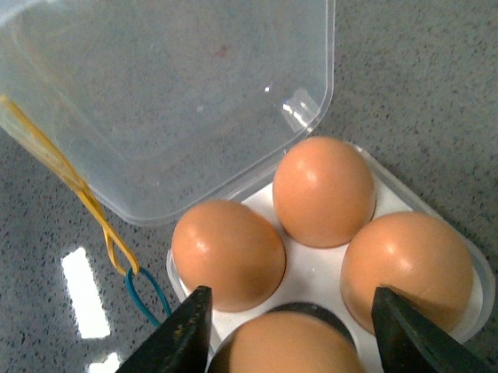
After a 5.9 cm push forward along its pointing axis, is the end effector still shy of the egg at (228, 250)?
No
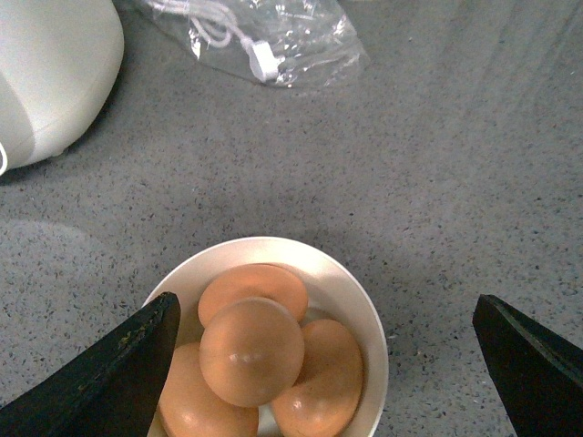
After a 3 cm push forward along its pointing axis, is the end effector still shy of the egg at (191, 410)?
No
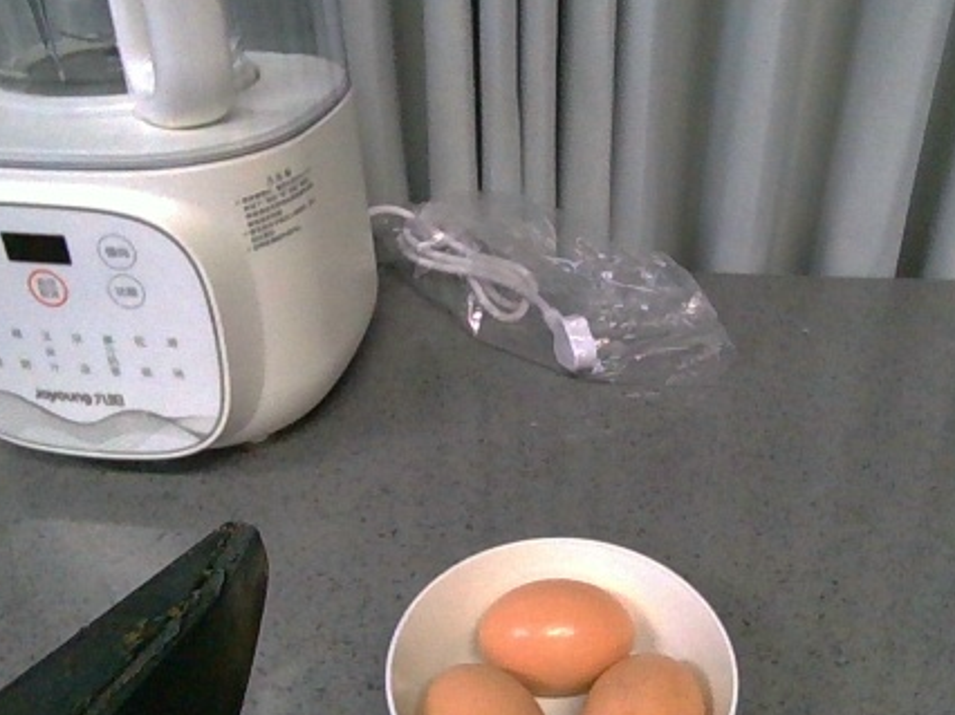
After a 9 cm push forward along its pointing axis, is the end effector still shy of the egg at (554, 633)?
Yes
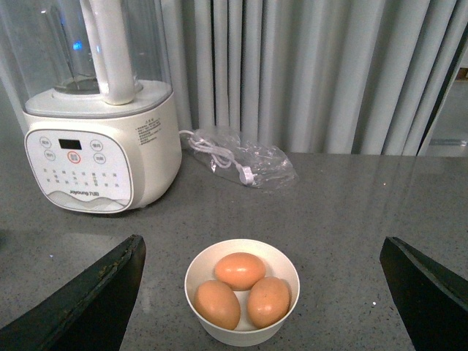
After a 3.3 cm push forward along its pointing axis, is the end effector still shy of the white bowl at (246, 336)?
Yes
